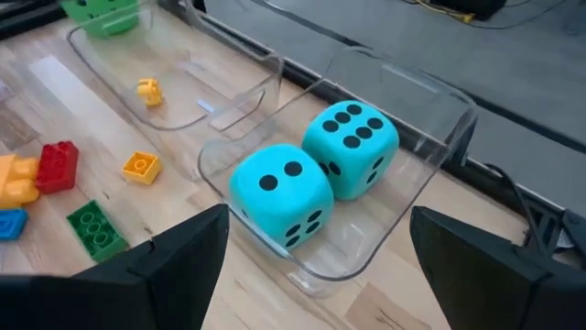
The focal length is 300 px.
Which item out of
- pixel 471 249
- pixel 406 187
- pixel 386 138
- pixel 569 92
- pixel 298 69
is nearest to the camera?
pixel 471 249

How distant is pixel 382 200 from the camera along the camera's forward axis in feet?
1.185

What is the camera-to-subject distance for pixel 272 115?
17.27 inches

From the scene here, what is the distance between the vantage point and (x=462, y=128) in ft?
1.166

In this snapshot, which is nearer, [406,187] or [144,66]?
[406,187]

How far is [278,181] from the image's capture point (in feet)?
0.897

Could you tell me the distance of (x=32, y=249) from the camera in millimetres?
316

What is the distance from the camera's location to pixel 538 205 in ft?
1.127

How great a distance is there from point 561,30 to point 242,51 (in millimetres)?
2969

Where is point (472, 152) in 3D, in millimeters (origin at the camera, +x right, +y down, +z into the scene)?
(971, -72, 1598)

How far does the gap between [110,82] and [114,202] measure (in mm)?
235

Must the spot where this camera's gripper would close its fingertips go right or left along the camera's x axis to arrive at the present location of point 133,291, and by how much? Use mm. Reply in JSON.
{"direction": "left", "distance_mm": 40}

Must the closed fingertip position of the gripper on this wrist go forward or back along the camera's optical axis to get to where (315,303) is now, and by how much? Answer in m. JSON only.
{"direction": "forward", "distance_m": 0.182}

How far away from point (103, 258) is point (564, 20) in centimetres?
344.5

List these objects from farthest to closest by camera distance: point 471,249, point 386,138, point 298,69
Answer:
point 298,69 > point 386,138 > point 471,249

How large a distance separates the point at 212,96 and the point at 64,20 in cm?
40.0

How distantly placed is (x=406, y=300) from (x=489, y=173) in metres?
0.199

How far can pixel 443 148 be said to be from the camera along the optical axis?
385 millimetres

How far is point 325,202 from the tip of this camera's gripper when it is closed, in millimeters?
174

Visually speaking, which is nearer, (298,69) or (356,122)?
(356,122)

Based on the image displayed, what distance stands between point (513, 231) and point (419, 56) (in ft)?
6.929

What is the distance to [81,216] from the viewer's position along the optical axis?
1.057 ft

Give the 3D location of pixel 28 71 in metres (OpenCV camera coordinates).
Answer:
(-0.444, -0.159, 0.494)

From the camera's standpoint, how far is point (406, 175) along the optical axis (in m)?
0.384

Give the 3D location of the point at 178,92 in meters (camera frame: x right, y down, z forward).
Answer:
(-0.183, -0.117, 0.469)

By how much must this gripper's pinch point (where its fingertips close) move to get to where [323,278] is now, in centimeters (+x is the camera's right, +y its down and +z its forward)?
(0.9, 5.6, 8.8)
